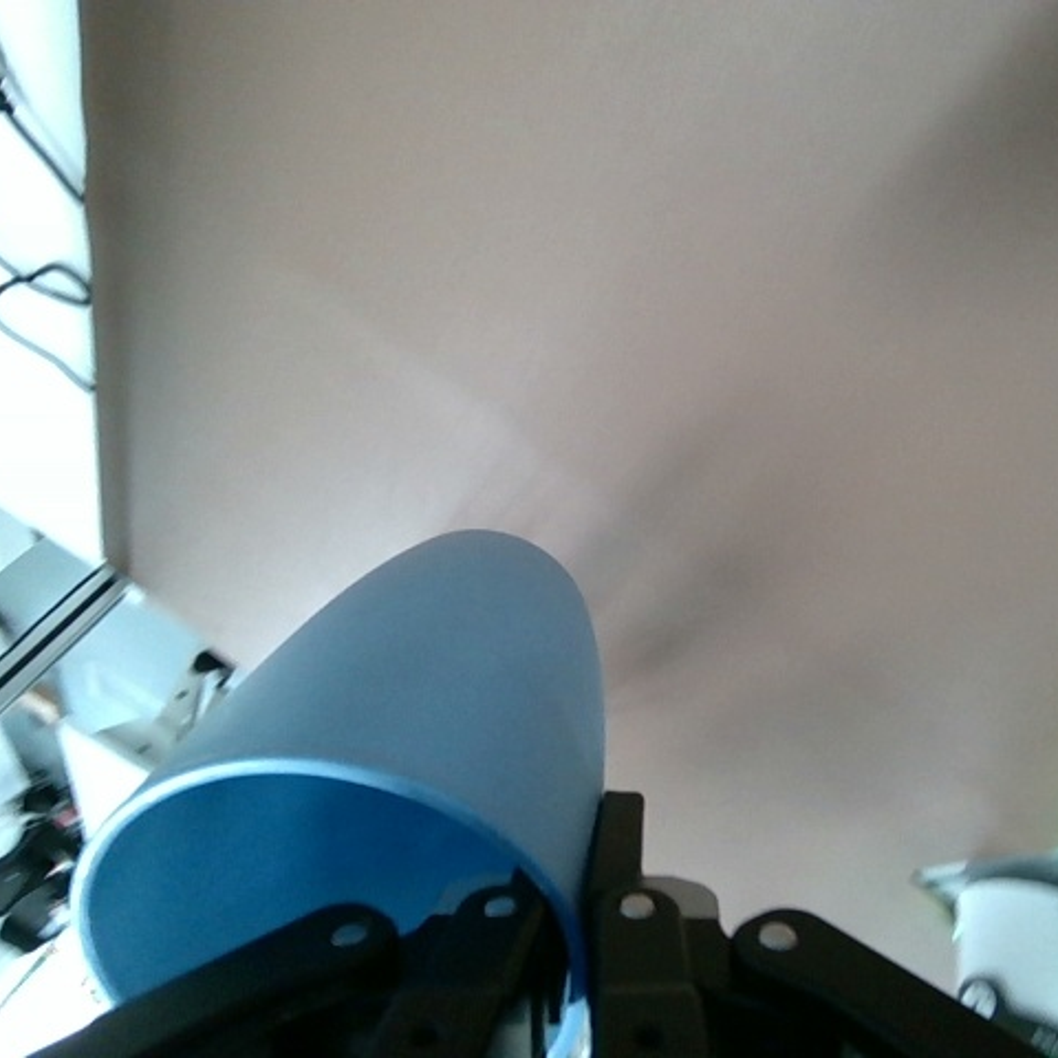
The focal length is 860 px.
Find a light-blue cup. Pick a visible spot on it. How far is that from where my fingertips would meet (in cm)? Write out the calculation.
Where the fingertips would meet: pixel (595, 843), depth ≈ 16.4 cm
Light-blue cup: pixel (408, 759), depth ≈ 11.7 cm
Forward = object depth - fingertip depth = 11.7 - 16.4 = -4.7 cm
Right of the fingertips ≈ -2.2 cm
Down from the fingertips ≈ -2.9 cm
Total distance = sqrt(forward^2 + right^2 + down^2) = sqrt((-4.7)^2 + (-2.2)^2 + (-2.9)^2) = 5.9 cm
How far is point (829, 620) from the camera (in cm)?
62.8
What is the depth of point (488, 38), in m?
0.419
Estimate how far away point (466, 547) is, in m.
0.187
